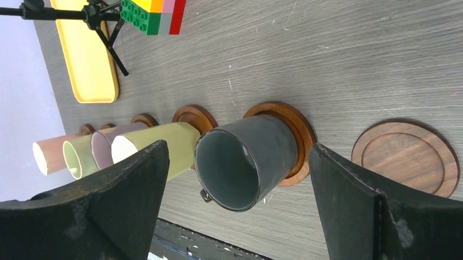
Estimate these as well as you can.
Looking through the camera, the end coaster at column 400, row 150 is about 250mm away.
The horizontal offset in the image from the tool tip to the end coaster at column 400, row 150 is 151mm to the right.
